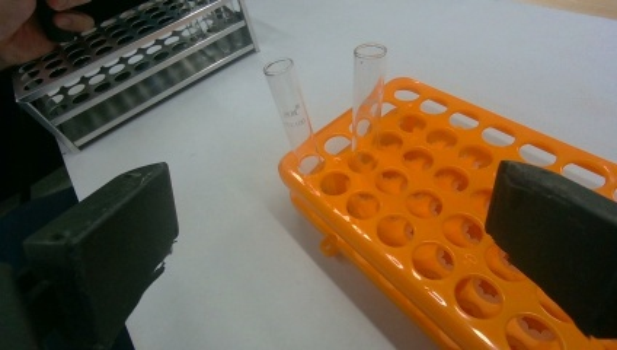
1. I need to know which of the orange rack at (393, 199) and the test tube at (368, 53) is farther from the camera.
the orange rack
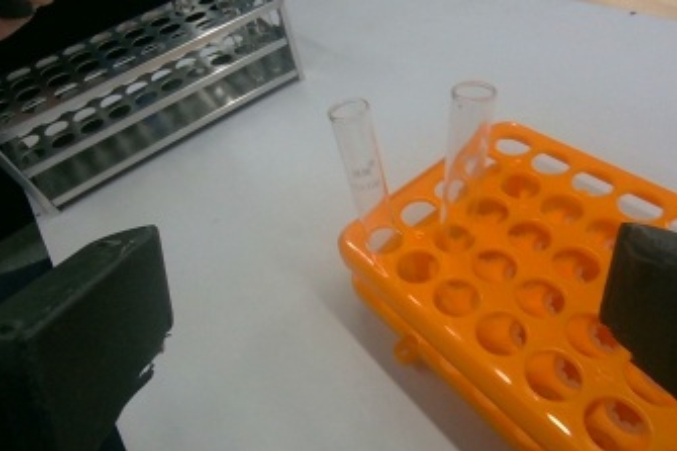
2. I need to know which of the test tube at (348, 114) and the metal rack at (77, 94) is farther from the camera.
the metal rack
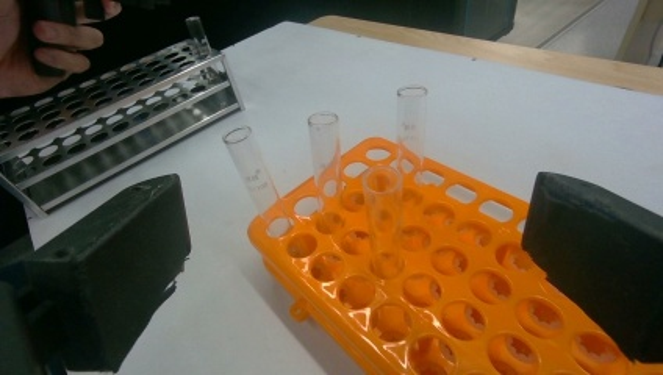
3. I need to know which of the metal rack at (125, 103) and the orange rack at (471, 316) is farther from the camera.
the metal rack
